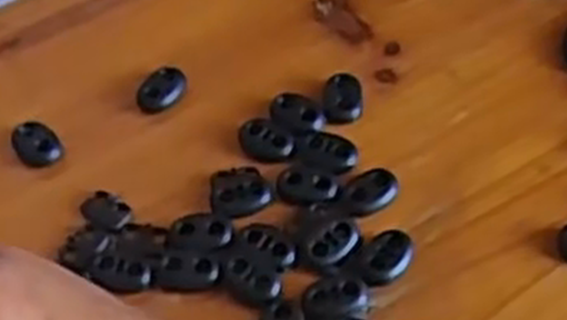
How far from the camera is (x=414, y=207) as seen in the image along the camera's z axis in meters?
0.37

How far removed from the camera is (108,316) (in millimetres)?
224

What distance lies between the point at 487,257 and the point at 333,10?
0.13 m

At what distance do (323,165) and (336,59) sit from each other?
56 millimetres

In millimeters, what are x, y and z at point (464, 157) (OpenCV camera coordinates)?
(66, -1, 380)

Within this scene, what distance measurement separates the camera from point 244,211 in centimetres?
36.8

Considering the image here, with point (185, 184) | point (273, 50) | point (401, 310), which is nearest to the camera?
point (401, 310)

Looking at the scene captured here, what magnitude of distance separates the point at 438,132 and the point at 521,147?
0.101 feet

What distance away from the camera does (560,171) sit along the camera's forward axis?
373 millimetres

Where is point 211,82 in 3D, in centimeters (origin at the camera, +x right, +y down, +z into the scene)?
(-2.8, -3.0, 41.0)

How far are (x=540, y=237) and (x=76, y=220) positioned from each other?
6.44 inches

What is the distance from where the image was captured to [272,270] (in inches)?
13.80

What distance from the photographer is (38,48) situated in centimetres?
43.5

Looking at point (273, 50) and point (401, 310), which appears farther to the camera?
point (273, 50)

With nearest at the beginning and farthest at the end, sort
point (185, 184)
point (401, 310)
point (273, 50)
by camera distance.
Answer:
1. point (401, 310)
2. point (185, 184)
3. point (273, 50)

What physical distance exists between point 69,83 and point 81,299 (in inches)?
8.28

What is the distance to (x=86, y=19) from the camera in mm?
442

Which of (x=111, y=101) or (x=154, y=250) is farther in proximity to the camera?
(x=111, y=101)

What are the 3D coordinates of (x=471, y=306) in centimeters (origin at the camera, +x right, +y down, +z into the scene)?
(6.3, 4.9, 34.4)

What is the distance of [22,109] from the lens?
16.37 inches

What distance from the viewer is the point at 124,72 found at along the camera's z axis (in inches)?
16.58

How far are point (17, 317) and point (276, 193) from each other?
17.3cm

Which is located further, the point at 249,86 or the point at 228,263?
the point at 249,86
